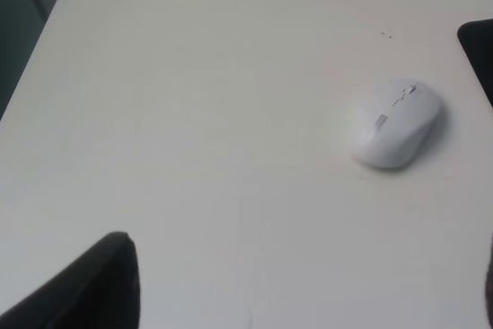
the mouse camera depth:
18 inches
